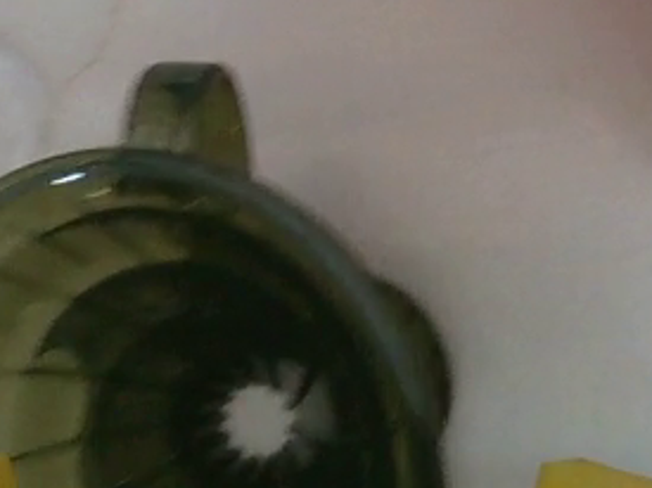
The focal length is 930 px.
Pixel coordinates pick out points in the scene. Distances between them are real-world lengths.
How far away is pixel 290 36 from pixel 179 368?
0.087 metres

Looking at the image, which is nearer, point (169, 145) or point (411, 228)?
point (169, 145)

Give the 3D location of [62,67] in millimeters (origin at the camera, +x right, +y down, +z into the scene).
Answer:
(-72, -48, 246)

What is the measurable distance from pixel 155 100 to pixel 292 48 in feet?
0.262

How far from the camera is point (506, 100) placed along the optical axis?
0.220 meters

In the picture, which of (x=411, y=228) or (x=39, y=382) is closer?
(x=39, y=382)

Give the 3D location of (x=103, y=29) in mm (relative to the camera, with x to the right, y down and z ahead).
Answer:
(-60, -58, 244)

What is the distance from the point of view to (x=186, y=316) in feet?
0.636

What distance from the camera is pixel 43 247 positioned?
0.539ft

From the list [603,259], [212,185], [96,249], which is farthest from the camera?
[603,259]

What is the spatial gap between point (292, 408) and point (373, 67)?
3.31 inches

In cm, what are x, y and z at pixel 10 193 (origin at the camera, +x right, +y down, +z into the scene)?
(-5.4, -0.9, 15.5)

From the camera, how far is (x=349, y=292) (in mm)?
142

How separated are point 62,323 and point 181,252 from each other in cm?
3.0

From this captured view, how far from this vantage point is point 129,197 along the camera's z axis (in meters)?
0.156

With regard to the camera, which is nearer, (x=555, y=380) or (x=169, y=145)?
(x=169, y=145)

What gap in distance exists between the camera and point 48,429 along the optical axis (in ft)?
0.615

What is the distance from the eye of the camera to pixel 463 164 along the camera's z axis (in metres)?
0.221

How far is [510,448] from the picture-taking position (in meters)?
0.215

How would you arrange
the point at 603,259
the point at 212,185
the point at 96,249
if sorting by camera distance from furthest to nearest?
1. the point at 603,259
2. the point at 96,249
3. the point at 212,185

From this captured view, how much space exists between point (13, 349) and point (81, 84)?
0.309ft

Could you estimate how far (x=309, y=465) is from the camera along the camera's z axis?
212 mm
